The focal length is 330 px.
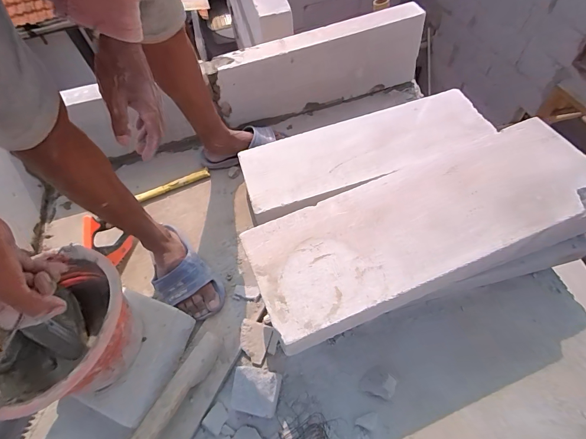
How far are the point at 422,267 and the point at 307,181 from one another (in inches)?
13.42

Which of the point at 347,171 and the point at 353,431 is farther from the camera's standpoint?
the point at 347,171

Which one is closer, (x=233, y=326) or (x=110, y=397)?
(x=110, y=397)

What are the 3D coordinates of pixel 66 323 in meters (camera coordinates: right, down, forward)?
(-0.397, 0.181, 0.573)

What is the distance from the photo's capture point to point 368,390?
0.591 metres

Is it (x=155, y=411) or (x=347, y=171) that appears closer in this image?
(x=155, y=411)

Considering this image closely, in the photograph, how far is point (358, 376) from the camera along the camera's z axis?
60.9cm

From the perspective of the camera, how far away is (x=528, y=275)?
0.707 meters

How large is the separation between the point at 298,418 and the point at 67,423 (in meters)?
0.432

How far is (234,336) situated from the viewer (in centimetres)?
65.8

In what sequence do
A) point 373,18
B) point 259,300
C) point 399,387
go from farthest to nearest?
point 373,18 → point 259,300 → point 399,387

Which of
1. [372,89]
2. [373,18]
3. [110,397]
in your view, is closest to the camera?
[110,397]

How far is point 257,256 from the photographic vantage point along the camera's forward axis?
1.730 feet

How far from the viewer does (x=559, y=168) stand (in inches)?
22.38

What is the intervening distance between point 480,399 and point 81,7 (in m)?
0.831

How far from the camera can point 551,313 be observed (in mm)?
661

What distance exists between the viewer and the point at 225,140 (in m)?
0.830

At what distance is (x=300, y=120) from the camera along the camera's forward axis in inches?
39.20

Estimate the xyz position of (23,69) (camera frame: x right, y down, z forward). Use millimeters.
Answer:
(-300, -167, 364)

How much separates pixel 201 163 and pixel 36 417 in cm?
67.4

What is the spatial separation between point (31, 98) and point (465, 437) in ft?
2.650

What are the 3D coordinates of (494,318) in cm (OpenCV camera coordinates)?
(41.0, 20.1, 67.0)

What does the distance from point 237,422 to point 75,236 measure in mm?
644
